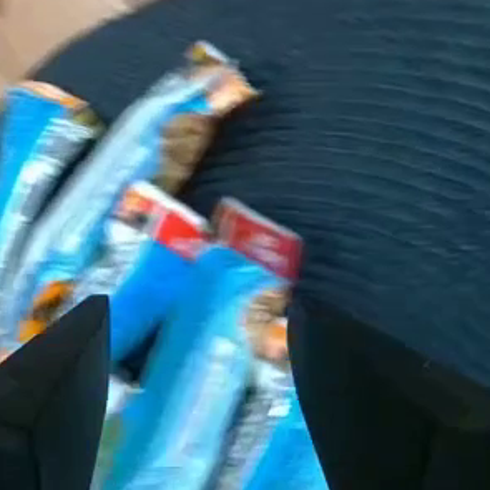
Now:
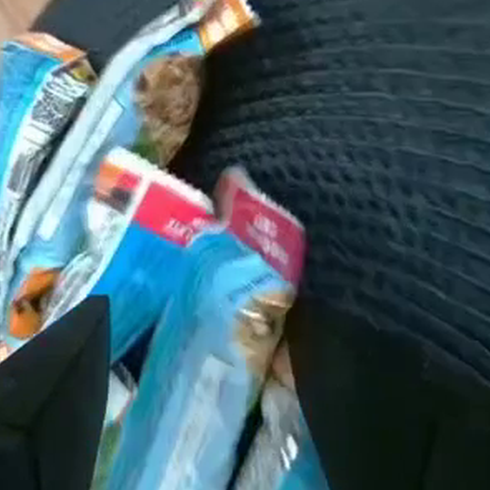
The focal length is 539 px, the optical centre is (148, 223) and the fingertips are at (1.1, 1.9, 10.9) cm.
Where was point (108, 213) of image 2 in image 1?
[129, 231]
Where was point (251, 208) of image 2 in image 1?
[249, 227]
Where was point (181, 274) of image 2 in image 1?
[189, 281]
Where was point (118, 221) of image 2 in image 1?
[137, 238]
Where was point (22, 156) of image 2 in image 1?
[27, 185]
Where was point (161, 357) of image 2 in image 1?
[165, 354]
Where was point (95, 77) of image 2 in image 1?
[102, 123]
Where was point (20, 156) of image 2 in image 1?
[25, 185]
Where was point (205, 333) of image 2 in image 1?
[211, 328]
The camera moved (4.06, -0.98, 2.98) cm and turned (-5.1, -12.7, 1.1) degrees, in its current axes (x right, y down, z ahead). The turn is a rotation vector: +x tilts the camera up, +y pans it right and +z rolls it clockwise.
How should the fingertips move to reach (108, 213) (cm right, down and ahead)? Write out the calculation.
Match in image 1: (129, 231)
Lens distortion: small
Without the rotation = (129, 231) rotated by (5.1, 12.7, -1.1) degrees = (250, 182)
Shift in x = 250 - 108 = 142 px
Pixels from centre = 250 - 148 = 102 px
Depth = (focal length * move right - pixels from centre * move ahead) / shift = (539 * 4.06 - 102 * 2.98) / 142 = (2188.34 - 303.96) / 142 = 1884.38 / 142 = 13.3 cm
Right of the camera = (x - centre x) * depth / focal length = (108 - 148) * 13.3 / 539 = -1.0 cm
Down from the camera = (y - centre y) * depth / focal length = (213 - 223) * 13.3 / 539 = -0.2 cm
Offset = (right, down, depth) - fingertips = (-1.0, -0.2, 13.3) - (1.1, 1.9, 10.9) = (-2.1, -2.1, 2.4) cm
Between the fingers? no
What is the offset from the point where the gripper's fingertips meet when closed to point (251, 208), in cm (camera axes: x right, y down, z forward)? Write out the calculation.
Match in image 1: (249, 227)
Lens distortion: small
Without the rotation = (249, 227) rotated by (5.1, 12.7, -1.1) degrees = (381, 174)
Shift in x = 381 - 251 = 130 px
Pixels from centre = 381 - 148 = 233 px
Depth = (focal length * move right - pixels from centre * move ahead) / shift = (539 * 4.06 - 233 * 2.98) / 130 = (2188.34 - 694.34) / 130 = 1494 / 130 = 11.5 cm
Right of the camera = (x - centre x) * depth / focal length = (251 - 148) * 11.5 / 539 = 2.2 cm
Down from the camera = (y - centre y) * depth / focal length = (208 - 223) * 11.5 / 539 = -0.3 cm
Offset = (right, down, depth) - fingertips = (2.2, -0.3, 11.5) - (1.1, 1.9, 10.9) = (1.1, -2.2, 0.6) cm
Between the fingers? no
